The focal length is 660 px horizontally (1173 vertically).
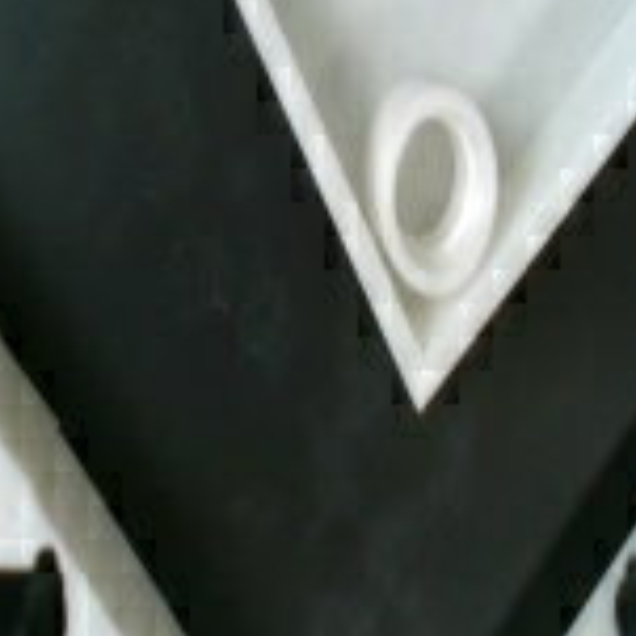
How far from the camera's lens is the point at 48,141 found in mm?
191

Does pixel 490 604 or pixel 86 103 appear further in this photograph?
pixel 490 604

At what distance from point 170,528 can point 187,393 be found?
0.026 meters

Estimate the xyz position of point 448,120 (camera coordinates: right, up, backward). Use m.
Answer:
(0.035, 0.030, -0.179)

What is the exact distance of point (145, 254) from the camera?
0.199 metres

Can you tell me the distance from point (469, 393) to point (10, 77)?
15.1 centimetres

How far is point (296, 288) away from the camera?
8.14 inches

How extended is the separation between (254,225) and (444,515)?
0.084 meters

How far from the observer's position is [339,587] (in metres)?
0.223

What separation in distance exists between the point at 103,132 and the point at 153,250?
24 millimetres

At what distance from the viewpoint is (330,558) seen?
221 mm

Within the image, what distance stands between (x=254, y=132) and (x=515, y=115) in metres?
0.080

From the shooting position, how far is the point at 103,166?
0.194m

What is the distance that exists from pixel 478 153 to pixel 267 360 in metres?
0.073

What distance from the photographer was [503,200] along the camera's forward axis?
19.9cm

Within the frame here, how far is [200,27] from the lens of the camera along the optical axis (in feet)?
0.630

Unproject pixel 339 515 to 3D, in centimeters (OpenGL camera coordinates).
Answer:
(0.7, -3.6, -21.9)

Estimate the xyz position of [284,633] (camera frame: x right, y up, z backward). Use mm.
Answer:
(-11, -59, -223)

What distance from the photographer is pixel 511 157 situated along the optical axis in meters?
0.206

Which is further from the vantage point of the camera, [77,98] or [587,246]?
[587,246]
